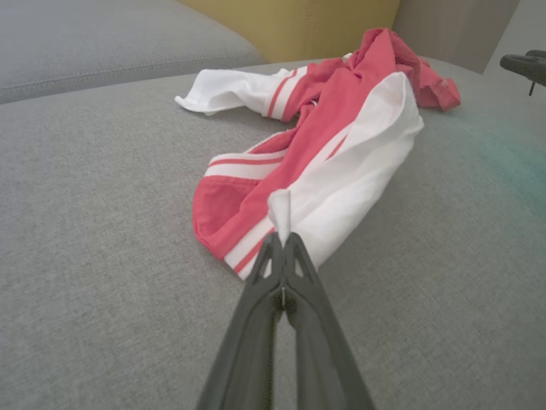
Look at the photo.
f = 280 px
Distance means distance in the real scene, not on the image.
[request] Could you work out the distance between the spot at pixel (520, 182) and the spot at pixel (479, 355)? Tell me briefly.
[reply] Around 189 mm.
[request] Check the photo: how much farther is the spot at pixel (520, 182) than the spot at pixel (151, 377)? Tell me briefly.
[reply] Approximately 132 mm.
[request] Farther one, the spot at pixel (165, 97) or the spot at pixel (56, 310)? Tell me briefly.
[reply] The spot at pixel (165, 97).
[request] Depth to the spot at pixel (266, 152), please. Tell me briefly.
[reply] Its depth is about 199 mm.
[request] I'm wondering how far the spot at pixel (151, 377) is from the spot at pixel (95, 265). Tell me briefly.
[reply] My estimate is 67 mm.
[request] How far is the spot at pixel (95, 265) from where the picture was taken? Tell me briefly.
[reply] I'd estimate 150 mm.
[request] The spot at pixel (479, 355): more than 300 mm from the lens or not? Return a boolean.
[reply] false
